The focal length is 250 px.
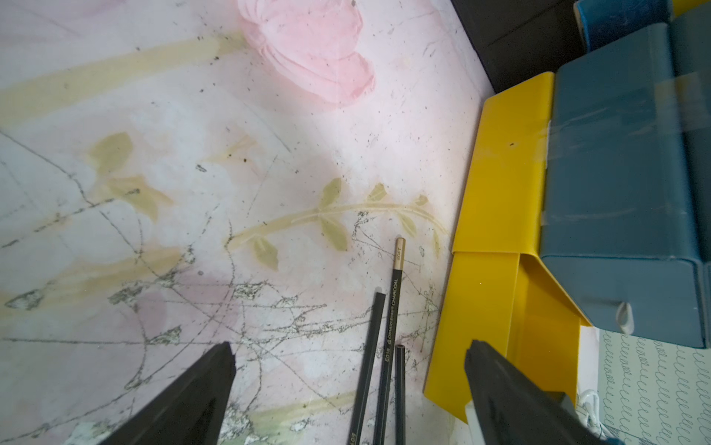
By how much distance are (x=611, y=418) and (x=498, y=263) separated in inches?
28.58

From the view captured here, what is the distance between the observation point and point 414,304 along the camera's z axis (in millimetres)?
221

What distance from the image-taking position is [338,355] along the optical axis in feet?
0.560

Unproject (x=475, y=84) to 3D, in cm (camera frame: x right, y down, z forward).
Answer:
(16.5, -16.3, 32.8)

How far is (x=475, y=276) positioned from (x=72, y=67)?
0.282 meters

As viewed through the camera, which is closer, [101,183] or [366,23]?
[101,183]

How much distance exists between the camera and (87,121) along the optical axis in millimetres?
107

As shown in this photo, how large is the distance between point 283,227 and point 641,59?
0.308m

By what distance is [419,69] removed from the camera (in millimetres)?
254

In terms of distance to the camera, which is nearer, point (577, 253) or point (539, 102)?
point (577, 253)

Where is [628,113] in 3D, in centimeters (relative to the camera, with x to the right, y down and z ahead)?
(21.2, -7.4, 19.0)

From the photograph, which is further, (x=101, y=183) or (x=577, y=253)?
(x=577, y=253)

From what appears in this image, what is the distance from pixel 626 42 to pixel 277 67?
0.982 feet

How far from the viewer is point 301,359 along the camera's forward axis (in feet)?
0.509

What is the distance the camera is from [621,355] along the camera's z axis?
0.631m

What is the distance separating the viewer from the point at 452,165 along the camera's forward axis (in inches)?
10.88

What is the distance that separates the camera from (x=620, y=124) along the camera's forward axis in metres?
0.190

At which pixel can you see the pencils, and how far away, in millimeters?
(392, 316), 197 millimeters
